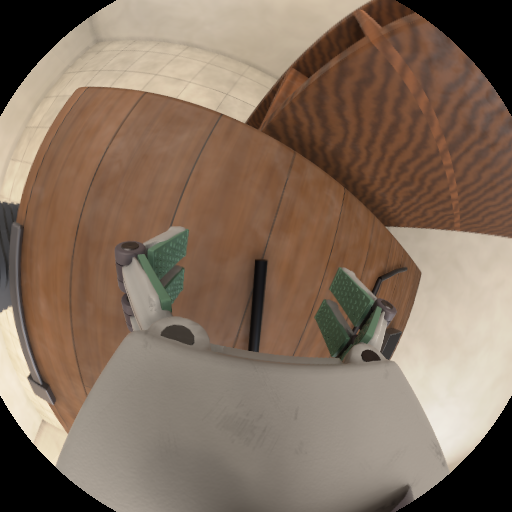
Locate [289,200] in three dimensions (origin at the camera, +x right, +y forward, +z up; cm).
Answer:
(5.0, 25.2, 8.3)

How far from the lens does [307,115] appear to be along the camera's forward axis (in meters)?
0.28

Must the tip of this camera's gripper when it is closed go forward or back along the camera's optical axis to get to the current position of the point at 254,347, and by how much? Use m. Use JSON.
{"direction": "forward", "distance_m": 0.113}

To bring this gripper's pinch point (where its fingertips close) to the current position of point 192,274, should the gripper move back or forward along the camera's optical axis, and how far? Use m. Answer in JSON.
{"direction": "forward", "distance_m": 0.083}

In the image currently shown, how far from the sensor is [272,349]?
0.28m

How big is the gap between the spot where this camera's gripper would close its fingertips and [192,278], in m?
0.12

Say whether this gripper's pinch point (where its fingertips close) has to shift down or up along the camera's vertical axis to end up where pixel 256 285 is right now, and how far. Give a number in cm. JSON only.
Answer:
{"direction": "down", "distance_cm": 2.2}

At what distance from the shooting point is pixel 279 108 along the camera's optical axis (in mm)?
312

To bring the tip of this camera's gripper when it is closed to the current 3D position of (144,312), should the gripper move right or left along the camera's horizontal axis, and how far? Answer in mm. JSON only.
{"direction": "left", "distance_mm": 36}

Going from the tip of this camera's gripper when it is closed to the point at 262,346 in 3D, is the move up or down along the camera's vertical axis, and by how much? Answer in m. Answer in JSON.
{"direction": "down", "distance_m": 0.134}

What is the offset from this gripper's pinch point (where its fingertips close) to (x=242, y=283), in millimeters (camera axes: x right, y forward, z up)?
(-21, 111, -20)

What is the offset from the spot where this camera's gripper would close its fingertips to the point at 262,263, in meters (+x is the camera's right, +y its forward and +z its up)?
(0.006, 0.100, 0.008)

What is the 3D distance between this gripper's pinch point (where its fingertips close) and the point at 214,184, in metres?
0.14

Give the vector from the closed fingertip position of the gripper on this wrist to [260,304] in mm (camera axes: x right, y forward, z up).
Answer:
(4, 106, -49)

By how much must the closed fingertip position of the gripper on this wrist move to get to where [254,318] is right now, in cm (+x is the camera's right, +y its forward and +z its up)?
(-0.4, 10.8, -7.0)

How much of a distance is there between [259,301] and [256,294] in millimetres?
11

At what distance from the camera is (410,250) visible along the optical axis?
1.46 metres

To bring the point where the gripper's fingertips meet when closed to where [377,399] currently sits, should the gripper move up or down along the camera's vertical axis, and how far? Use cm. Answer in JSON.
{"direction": "down", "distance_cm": 1.7}

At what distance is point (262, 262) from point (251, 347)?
0.13 meters
